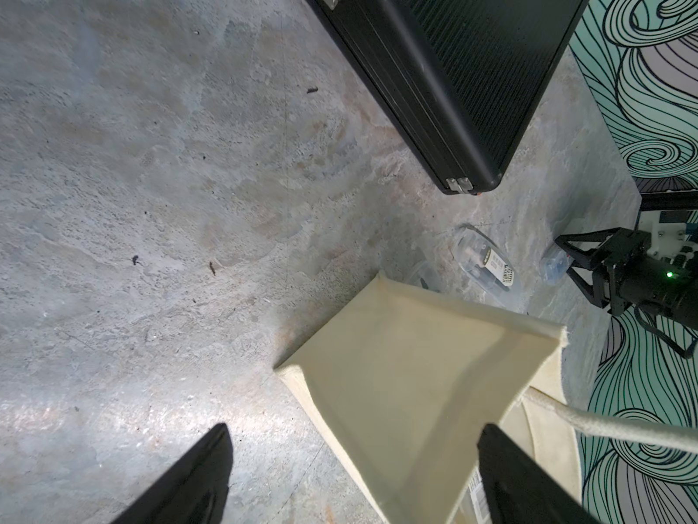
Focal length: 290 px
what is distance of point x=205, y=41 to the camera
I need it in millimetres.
189 mm
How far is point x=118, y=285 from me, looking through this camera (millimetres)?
178 mm
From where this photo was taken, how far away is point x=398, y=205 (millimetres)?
286 mm
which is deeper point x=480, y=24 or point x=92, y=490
point x=480, y=24
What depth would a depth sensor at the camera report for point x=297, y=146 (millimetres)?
227 mm
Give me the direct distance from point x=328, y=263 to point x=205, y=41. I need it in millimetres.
163 mm
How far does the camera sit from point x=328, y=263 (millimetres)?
251 mm
